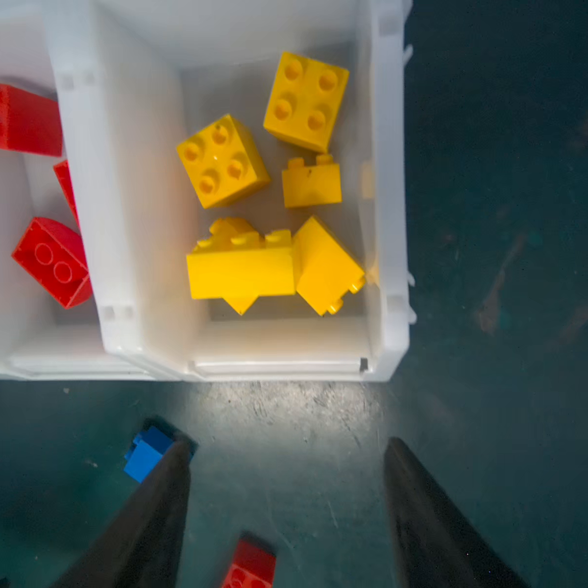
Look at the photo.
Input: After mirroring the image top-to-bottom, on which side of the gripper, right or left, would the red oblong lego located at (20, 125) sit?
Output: Left
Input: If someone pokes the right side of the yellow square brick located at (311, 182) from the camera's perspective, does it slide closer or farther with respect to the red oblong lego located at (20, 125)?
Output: Closer
